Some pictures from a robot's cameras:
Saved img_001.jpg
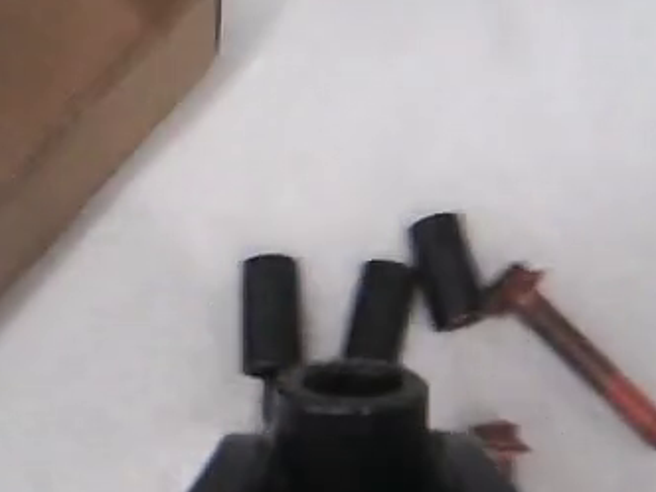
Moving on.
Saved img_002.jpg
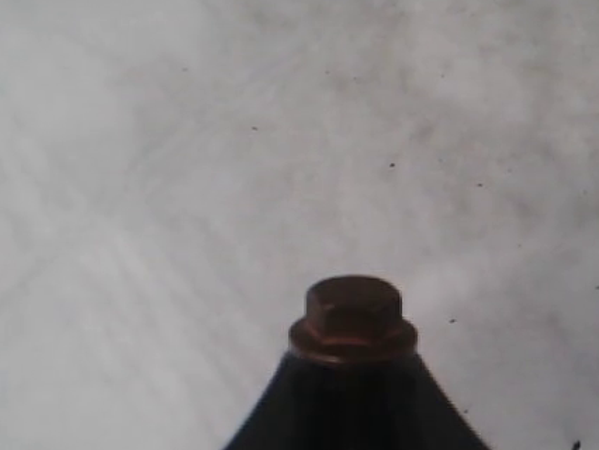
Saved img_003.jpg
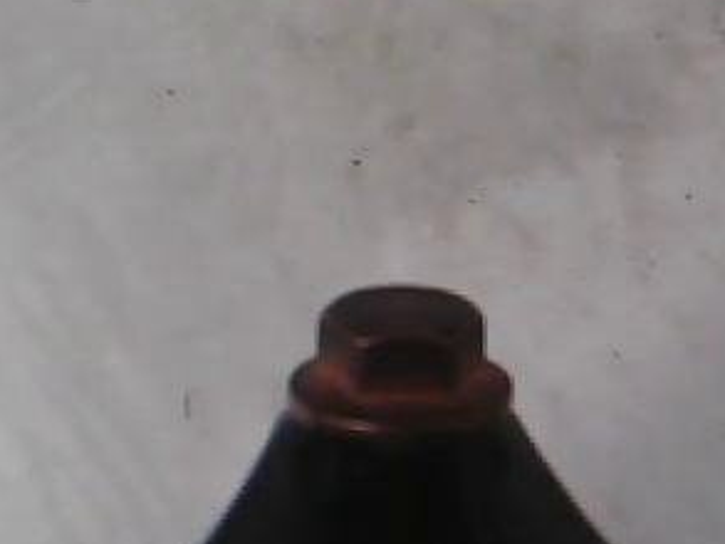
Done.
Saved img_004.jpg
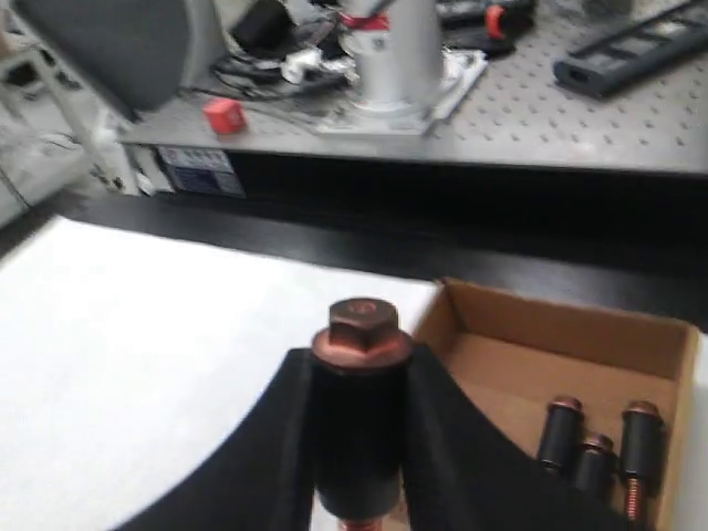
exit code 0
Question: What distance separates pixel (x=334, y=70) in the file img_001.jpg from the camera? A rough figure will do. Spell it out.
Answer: Twenty-six centimetres

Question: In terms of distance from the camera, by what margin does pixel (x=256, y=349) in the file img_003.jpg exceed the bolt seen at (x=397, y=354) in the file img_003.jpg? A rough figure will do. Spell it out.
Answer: Seventeen centimetres

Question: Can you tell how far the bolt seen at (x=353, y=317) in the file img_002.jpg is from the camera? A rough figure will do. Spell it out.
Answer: Ten centimetres

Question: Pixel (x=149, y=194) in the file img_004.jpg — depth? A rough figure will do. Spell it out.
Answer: Seventy centimetres

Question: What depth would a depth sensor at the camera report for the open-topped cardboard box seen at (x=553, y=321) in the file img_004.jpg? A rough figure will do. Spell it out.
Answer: Thirty-five centimetres

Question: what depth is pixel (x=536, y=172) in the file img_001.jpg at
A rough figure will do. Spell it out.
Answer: Twenty-six centimetres

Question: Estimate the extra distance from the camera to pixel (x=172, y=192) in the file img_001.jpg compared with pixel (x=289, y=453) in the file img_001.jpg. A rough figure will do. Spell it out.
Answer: Fifteen centimetres

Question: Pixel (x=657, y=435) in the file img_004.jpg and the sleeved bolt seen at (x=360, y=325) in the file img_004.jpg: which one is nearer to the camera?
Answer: The sleeved bolt seen at (x=360, y=325) in the file img_004.jpg

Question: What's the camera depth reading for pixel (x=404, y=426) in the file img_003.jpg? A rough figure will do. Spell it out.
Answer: Ten centimetres

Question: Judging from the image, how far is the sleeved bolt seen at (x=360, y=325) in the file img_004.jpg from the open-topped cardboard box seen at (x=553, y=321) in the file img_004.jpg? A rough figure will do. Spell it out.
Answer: Twenty-eight centimetres

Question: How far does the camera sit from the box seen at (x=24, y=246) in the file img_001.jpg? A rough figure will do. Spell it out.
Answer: Twenty-four centimetres

